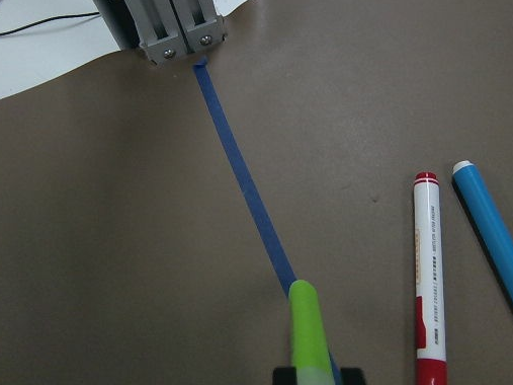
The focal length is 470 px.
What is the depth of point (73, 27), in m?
0.597
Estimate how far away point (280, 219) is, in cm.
31.2
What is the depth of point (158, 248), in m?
0.310
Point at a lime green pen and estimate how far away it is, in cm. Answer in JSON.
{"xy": [312, 362], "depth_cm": 17.6}
